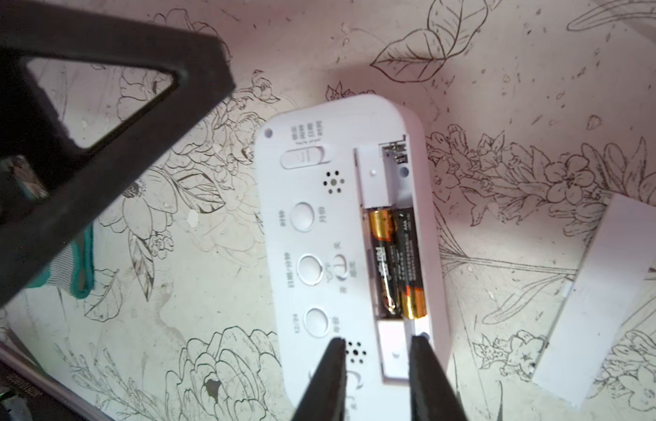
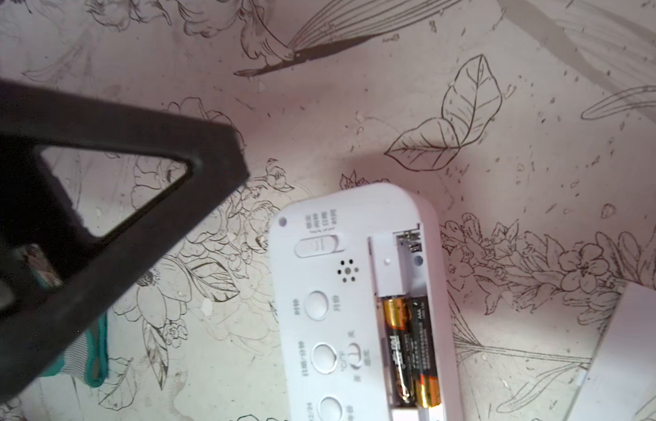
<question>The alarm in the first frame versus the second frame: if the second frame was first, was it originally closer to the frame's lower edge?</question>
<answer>yes</answer>
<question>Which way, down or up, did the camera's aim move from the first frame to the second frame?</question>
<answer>up</answer>
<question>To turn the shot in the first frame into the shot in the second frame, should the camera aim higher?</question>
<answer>yes</answer>
